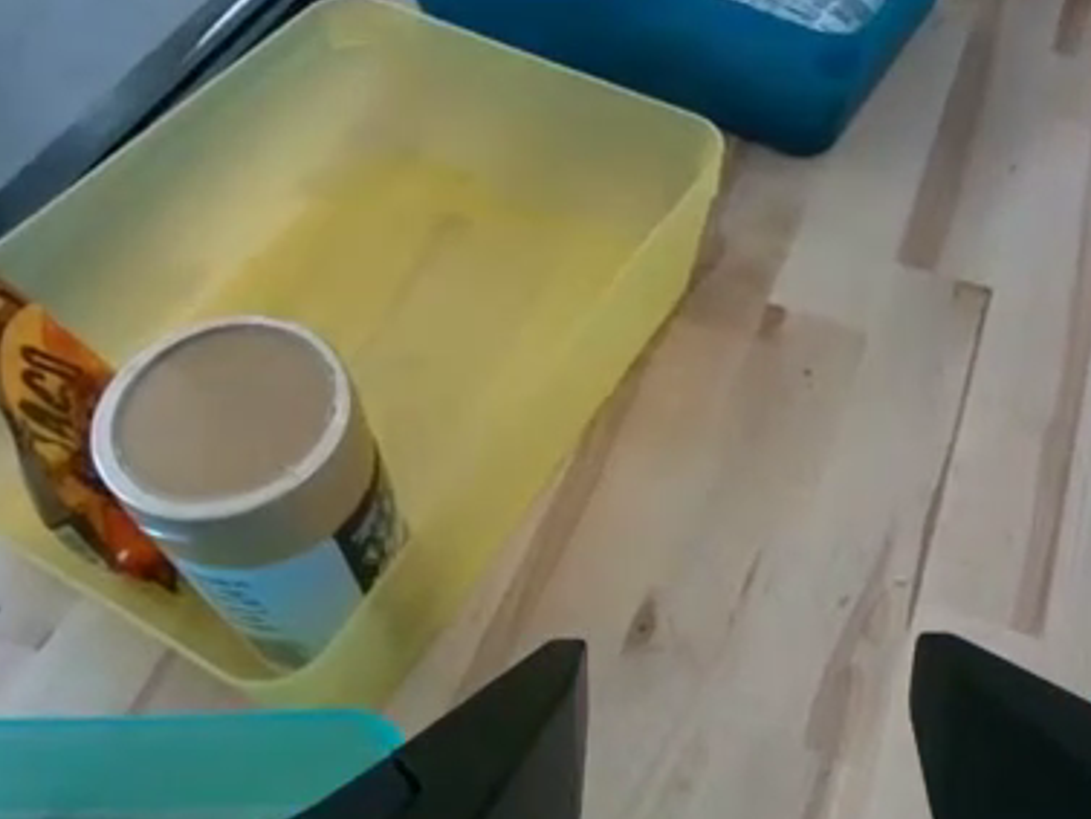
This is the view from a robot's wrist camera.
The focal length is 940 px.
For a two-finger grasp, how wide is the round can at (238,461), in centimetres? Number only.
5.5
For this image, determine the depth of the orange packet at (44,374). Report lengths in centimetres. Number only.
25.9
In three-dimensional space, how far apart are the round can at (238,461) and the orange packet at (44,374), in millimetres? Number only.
95
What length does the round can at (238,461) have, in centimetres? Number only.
7.8
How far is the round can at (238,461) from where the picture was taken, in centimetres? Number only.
21.1
